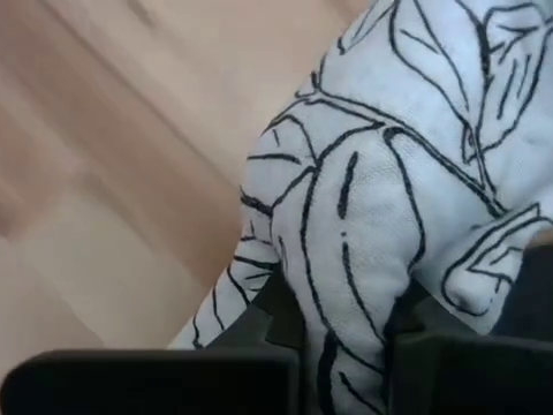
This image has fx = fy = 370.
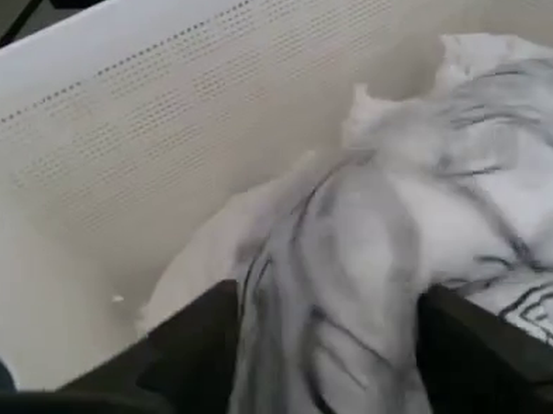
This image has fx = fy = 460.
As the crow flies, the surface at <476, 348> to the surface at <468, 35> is 0.283 m.
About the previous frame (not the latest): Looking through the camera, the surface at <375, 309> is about 0.071 m away.
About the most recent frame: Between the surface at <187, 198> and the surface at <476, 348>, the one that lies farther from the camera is the surface at <187, 198>.
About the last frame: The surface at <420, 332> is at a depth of 0.095 m.
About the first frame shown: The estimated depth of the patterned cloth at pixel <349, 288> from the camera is 0.071 m.
